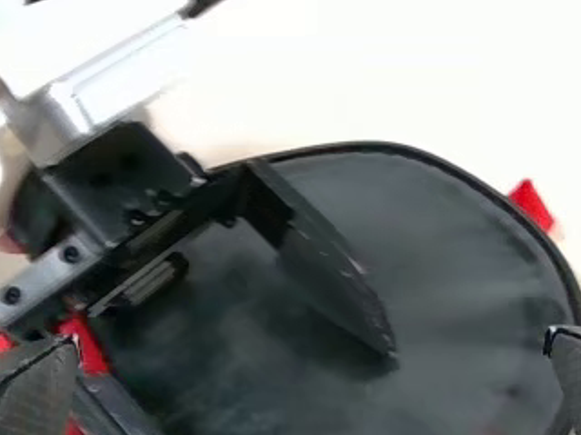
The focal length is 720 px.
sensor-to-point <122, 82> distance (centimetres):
17.3
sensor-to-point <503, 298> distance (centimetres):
23.5
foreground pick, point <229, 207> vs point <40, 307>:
point <40, 307>
